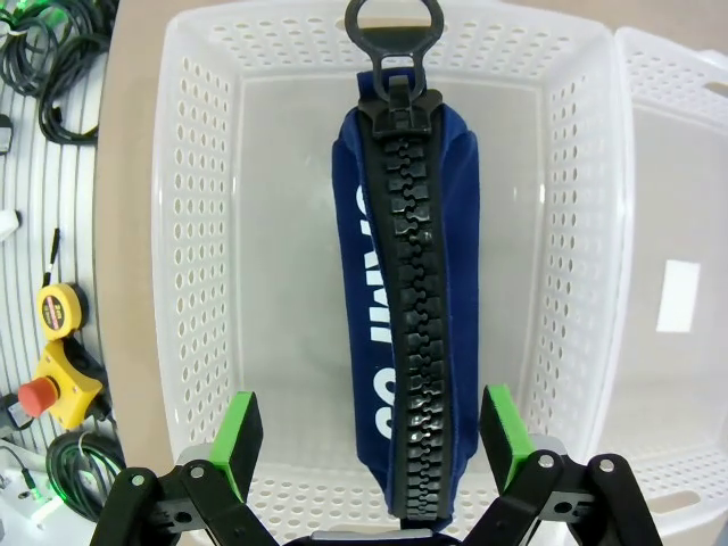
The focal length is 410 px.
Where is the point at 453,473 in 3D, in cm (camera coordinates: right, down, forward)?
(3.9, 8.4, 16.6)

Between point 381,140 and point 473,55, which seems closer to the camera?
point 381,140

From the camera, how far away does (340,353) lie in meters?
0.251

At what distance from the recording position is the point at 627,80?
151mm

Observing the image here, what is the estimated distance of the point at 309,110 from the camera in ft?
0.750

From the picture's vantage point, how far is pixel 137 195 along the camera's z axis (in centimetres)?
24.5

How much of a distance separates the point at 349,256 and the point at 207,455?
5.35 inches

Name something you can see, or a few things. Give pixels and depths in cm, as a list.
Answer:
- red stop button (46, 393): 33.8 cm
- yellow tape measure (57, 305): 36.4 cm

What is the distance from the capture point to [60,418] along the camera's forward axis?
1.198 feet

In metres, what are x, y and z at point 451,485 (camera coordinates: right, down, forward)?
(0.038, 0.091, 0.166)

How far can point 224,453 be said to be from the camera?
0.104 meters

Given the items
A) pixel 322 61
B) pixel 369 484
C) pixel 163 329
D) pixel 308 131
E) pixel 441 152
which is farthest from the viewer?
pixel 369 484

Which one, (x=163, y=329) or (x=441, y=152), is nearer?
(x=441, y=152)

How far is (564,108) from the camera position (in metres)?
0.198

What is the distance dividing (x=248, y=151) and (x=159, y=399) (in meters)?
0.184

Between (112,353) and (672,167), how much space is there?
0.420 meters

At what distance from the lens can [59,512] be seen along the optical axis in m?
0.390

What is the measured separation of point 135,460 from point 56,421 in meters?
0.284
